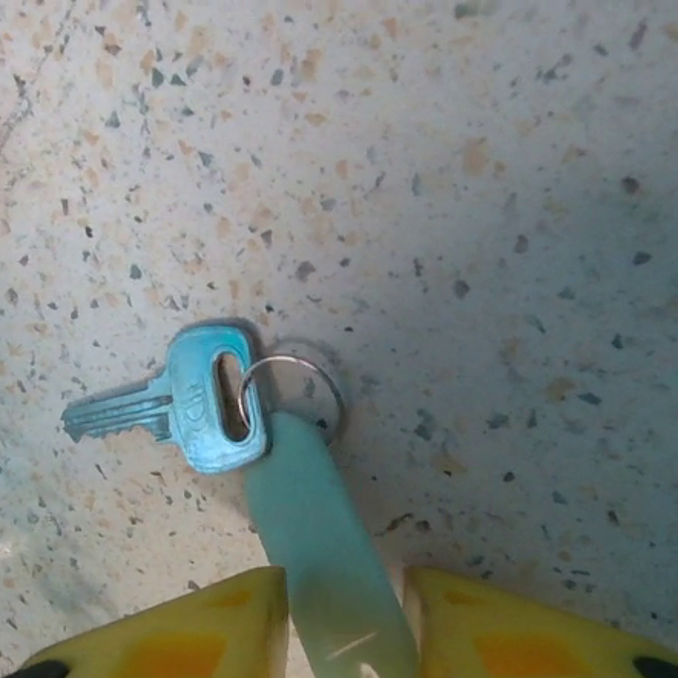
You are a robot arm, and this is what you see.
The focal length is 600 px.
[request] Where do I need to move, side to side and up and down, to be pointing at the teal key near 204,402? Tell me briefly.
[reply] Translate 0.9 inches left and 0.9 inches up.
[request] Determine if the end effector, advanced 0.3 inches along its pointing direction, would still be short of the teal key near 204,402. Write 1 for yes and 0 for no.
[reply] 1
